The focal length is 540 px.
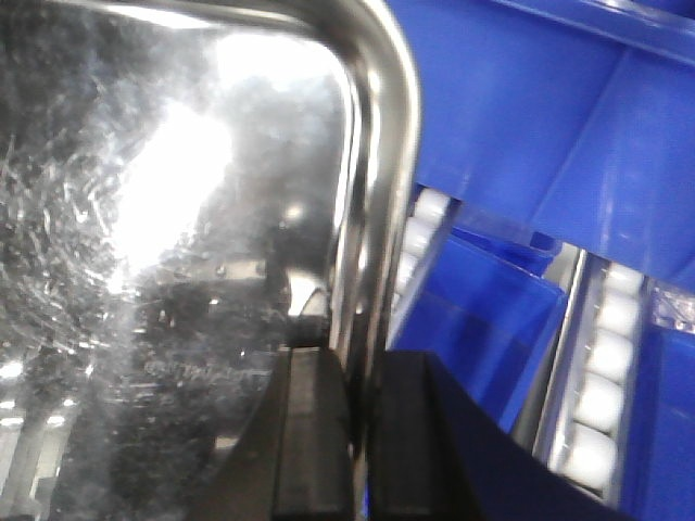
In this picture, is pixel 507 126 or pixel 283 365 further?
pixel 507 126

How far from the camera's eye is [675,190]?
1.176ft

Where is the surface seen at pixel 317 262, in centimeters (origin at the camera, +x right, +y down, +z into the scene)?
(-0.6, 0.4, 12.0)

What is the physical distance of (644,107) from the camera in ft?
1.043

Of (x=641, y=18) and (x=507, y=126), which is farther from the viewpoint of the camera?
(x=507, y=126)

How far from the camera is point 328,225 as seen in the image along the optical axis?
0.393 ft

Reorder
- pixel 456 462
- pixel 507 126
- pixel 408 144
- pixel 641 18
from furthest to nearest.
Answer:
pixel 507 126, pixel 641 18, pixel 408 144, pixel 456 462

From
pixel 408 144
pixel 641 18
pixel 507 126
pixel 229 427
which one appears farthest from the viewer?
pixel 507 126

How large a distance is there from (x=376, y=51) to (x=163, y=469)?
0.374 feet

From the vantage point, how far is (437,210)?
503mm

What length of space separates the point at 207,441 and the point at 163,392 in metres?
0.017

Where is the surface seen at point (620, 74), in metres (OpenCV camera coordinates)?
(0.159, -0.098, 0.316)

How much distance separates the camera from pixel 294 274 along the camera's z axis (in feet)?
0.393

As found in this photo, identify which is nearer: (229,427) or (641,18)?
(229,427)

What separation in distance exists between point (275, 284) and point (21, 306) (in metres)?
0.069

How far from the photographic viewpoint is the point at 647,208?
0.361 metres

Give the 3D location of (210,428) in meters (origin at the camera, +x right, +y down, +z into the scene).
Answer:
(-0.034, 0.047, 0.137)

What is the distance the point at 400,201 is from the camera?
4.40 inches

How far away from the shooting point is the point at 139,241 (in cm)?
12.4

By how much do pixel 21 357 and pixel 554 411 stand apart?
1.043 feet

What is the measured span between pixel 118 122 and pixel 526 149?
28.3 cm

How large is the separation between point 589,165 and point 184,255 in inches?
10.83

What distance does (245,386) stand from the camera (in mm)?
134
